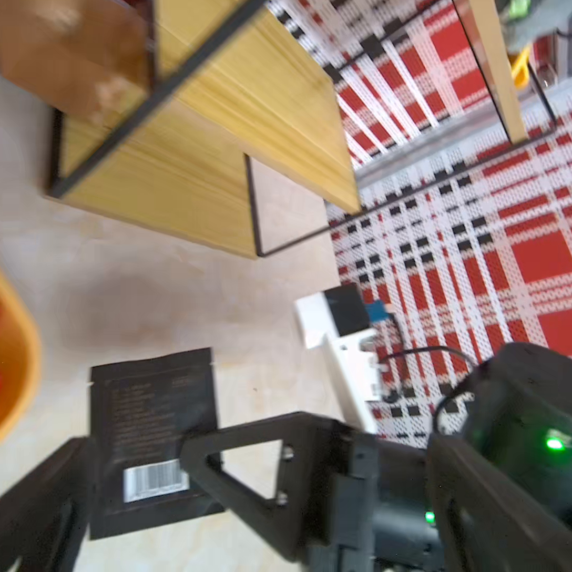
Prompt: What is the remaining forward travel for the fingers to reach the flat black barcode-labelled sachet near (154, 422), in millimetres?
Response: 86

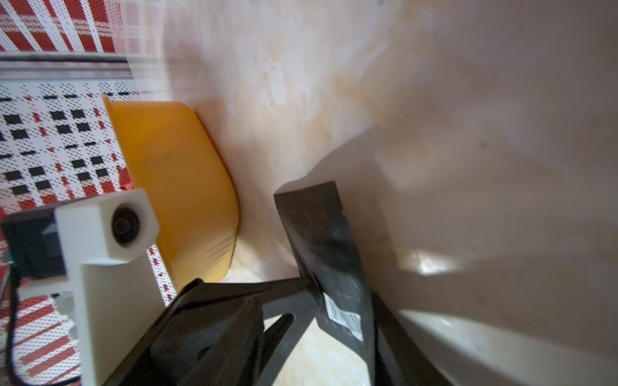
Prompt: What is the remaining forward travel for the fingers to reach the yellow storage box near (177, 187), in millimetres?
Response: 81

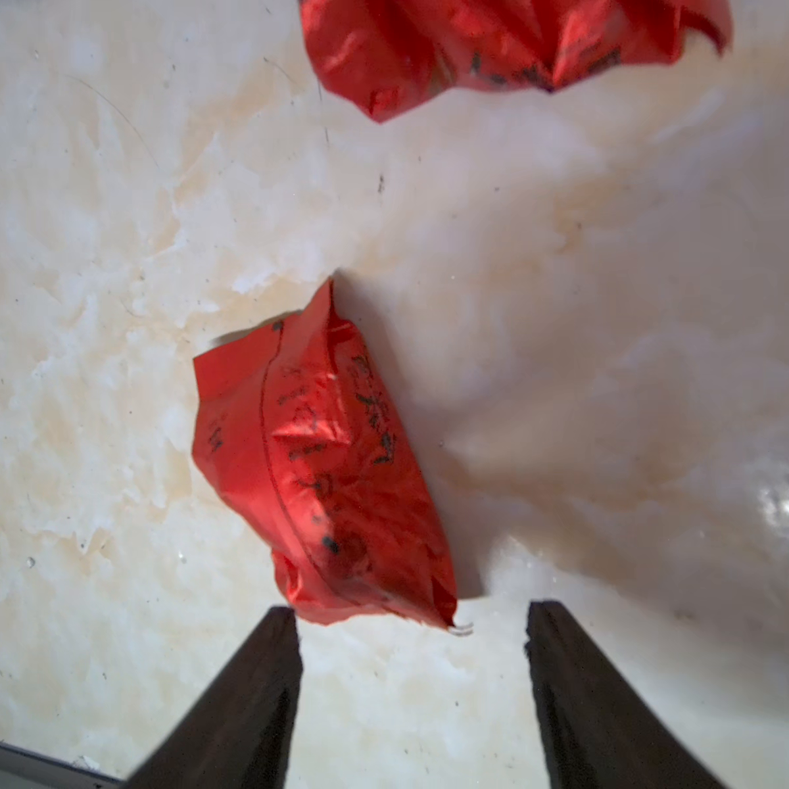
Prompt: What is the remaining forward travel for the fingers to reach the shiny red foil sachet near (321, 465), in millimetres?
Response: 19

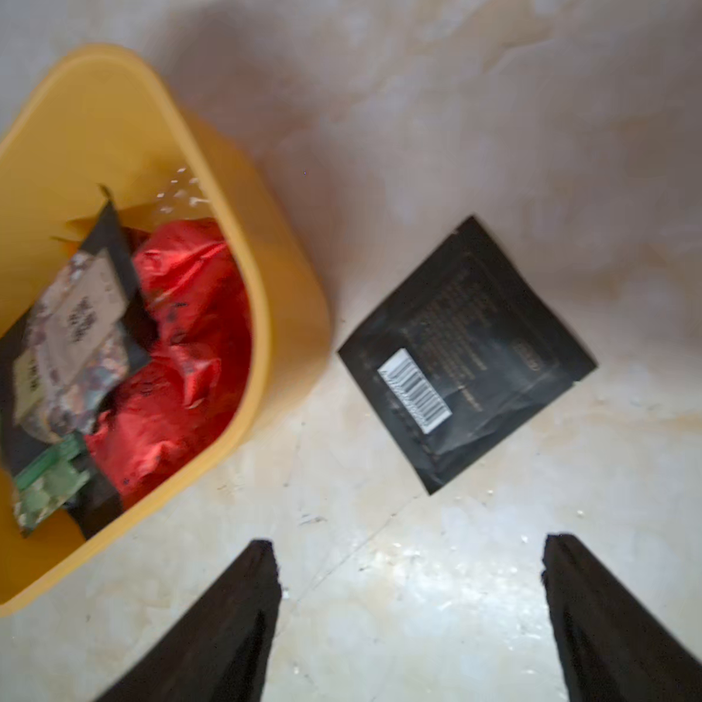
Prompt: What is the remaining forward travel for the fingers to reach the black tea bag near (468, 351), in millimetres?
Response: 92

